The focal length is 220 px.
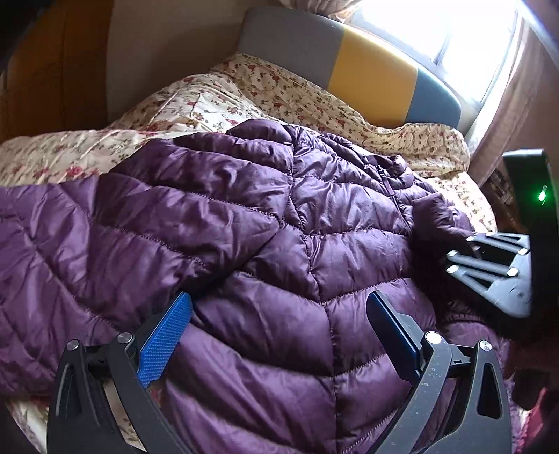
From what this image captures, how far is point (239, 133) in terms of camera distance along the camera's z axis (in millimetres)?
210

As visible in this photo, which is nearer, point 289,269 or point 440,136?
point 289,269

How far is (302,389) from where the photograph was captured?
0.308 ft

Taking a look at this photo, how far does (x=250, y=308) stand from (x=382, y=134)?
82.8 centimetres

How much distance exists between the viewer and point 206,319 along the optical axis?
10.8 cm

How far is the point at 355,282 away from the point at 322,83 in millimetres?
804

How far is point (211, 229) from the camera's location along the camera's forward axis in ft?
0.41

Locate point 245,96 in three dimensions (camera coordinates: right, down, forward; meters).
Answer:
(-0.120, -0.491, 0.654)

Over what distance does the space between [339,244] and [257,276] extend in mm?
73

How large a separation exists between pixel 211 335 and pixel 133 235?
0.07 metres

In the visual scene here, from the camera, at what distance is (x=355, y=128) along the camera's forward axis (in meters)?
0.72

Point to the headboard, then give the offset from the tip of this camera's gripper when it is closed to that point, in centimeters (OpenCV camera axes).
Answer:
[369,70], offset (36.2, -68.6, 49.1)

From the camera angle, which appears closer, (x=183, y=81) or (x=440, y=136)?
(x=183, y=81)

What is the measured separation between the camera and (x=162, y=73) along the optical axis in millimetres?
851

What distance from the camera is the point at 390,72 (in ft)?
2.04

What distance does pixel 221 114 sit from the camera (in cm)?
39.9

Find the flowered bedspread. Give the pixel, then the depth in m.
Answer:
[175, 104], 0.350 m

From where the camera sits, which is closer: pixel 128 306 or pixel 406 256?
pixel 128 306

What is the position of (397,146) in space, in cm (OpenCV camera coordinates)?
(51.2, -37.7, 78.2)
